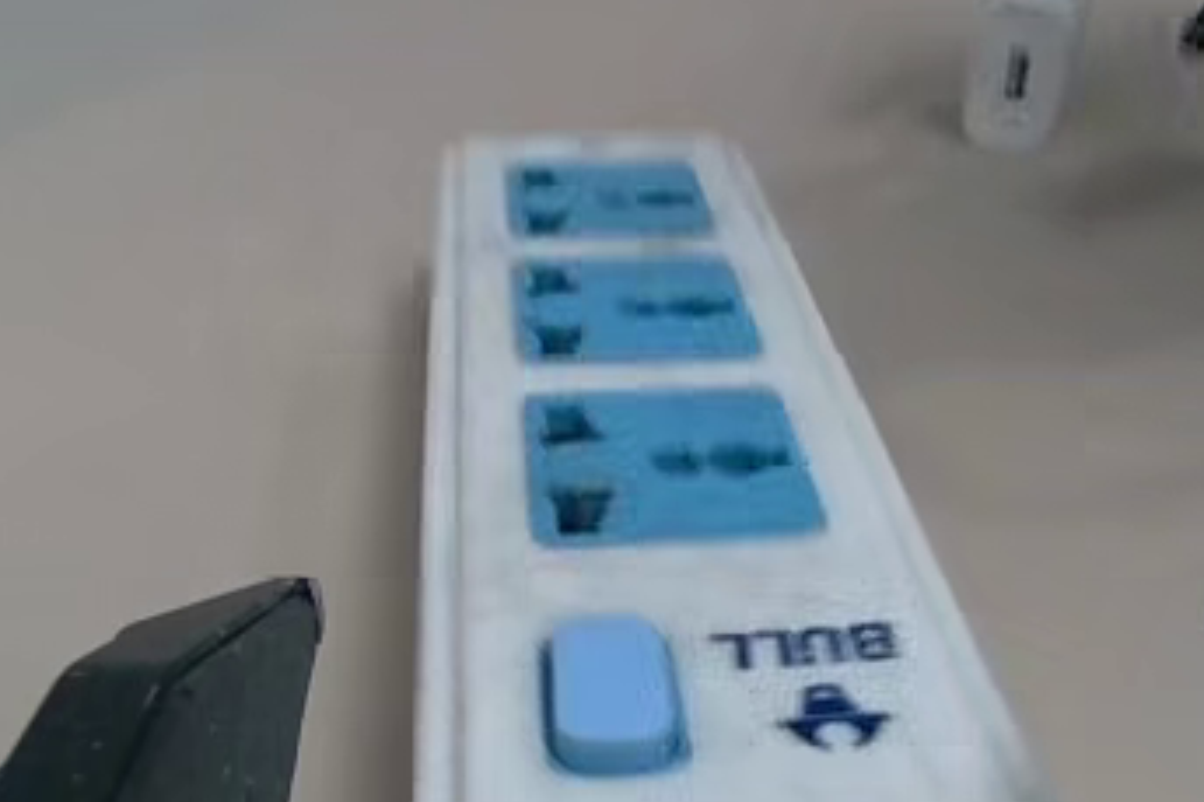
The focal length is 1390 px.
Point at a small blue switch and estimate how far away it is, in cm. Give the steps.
Location: (610, 670)
Endpoints: (544, 696), (677, 696)
Apparent size = 677 - 544 = 133 px
Real size ≈ 1.2 cm
Depth = focal length * real size / apparent size = 1390 * 1.2 / 133 = 12.5 cm
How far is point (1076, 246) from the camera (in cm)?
30.6
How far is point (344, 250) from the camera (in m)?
0.293
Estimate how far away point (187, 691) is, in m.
0.078
